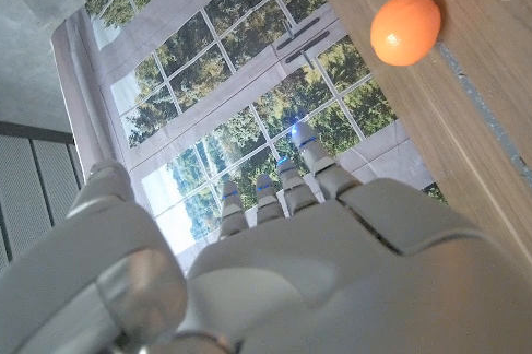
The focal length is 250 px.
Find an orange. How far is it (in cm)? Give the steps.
Position in the image: (404, 30)
Edge pixels: (383, 6), (429, 52)
Span in pixels = √((429 − 383)² + (52 − 6)²) = 65 px
Physical span ≈ 7.3 cm
Depth = focal length × physical span / span in pixels = 250 × 7.3 / 65 = 28.1 cm
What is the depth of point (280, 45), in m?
0.650
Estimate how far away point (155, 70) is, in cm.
77.0
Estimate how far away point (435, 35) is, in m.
0.282
